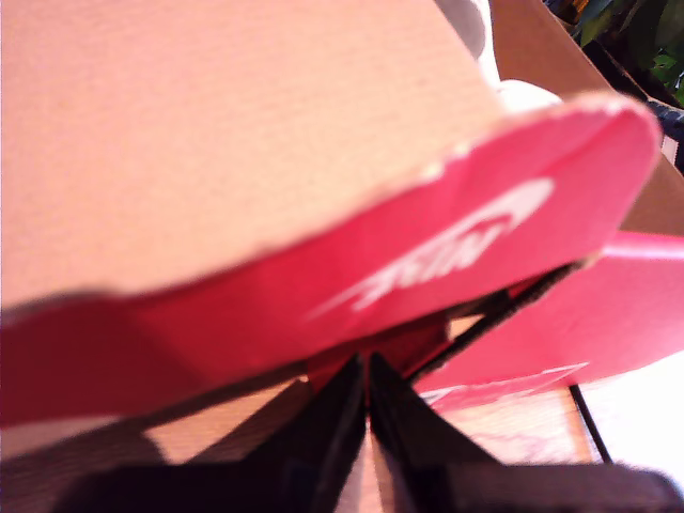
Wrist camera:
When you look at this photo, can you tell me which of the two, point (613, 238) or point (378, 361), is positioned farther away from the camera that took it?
point (378, 361)
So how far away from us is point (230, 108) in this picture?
97 mm
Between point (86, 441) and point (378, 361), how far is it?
84 mm
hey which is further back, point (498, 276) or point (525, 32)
point (525, 32)
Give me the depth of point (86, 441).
134 mm
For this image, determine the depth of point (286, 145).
91 mm
